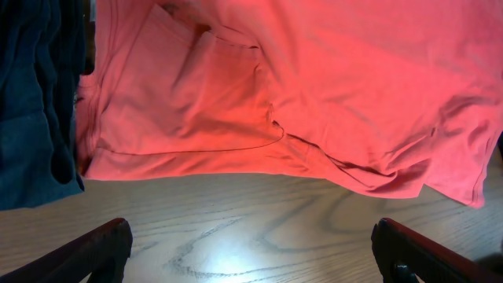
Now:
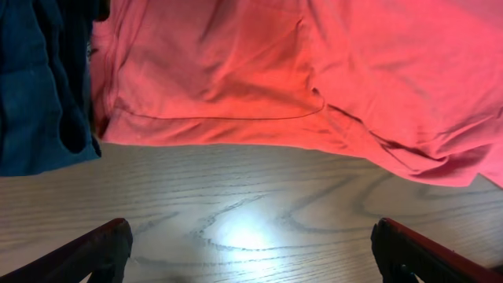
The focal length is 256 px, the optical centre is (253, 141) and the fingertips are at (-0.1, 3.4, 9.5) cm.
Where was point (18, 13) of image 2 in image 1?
[21, 72]
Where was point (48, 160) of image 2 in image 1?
[38, 191]
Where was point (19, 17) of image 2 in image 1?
[21, 75]
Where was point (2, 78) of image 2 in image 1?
[2, 124]
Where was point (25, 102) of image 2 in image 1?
[20, 143]
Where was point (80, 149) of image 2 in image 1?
[67, 181]
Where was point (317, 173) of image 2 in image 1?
[284, 195]
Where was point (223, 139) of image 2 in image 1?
[196, 170]
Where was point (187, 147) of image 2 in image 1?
[164, 179]
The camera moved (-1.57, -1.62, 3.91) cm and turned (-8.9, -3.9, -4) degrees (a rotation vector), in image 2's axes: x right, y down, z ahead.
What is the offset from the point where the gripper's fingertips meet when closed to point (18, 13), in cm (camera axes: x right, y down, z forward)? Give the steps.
In image 1: (21, 72)
Lens distortion: small
Corrected for the turn = (21, 72) rotated by (8.9, 3.9, 4) degrees = (45, 17)
Shift in x = 45 - 18 = 27 px
Pixels from centre = 45 - 253 = -208 px
Depth = (focal length * move right - pixels from centre * move ahead) / shift = (256 * (-1.57) - (-208) * 3.91) / 27 = (-401.92 - (-813.28)) / 27 = 411.36 / 27 = 15.2 cm
Right of the camera ≈ -14.1 cm
Down from the camera ≈ -7.7 cm
Offset = (right, down, depth) - fingertips = (-14.1, -7.7, 15.2) - (-0.1, 3.4, 9.5) = (-14.0, -11.1, 5.7) cm
Between the fingers? no
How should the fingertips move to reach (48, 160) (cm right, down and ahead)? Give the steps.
In image 1: (38, 191)
Lens distortion: small
Corrected for the turn = (38, 191) rotated by (8.9, 3.9, 4) degrees = (67, 136)
Shift in y = 136 - 160 = -24 px
Pixels from centre = 136 - 141 = -5 px
Depth = (focal length * move down - pixels from centre * move ahead) / shift = (256 * (-1.62) - (-5) * 3.91) / (-24) = (-414.72 - (-19.55)) / (-24) = -395.17 / (-24) = 16.5 cm
Right of the camera ≈ -13.4 cm
Down from the camera ≈ 1.2 cm
Offset = (right, down, depth) - fingertips = (-13.4, 1.2, 16.5) - (-0.1, 3.4, 9.5) = (-13.3, -2.2, 7.0) cm
Between the fingers? no
